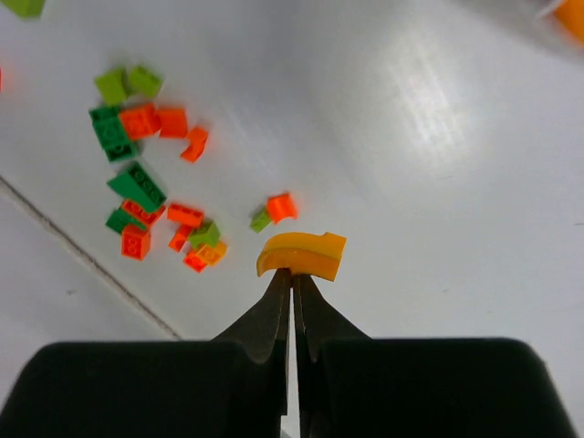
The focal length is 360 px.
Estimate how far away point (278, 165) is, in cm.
22.6
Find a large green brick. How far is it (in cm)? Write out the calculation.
Location: (132, 184)
Edges: (121, 172), (157, 208)
Span in pixels = sqrt((157 - 121)^2 + (208 - 172)^2) = 51 px
Physical span: about 3.1 cm
Depth = focal length * physical span / span in pixels = 360 * 3.1 / 51 = 21.9 cm
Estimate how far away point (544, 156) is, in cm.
20.3
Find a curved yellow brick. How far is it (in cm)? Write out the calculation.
Location: (305, 253)
Edges: (299, 273), (302, 233)
Span in pixels = sqrt((302 - 299)^2 + (273 - 233)^2) = 40 px
Physical span: about 1.5 cm
Depth = focal length * physical span / span in pixels = 360 * 1.5 / 40 = 13.5 cm
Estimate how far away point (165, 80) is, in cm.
20.5
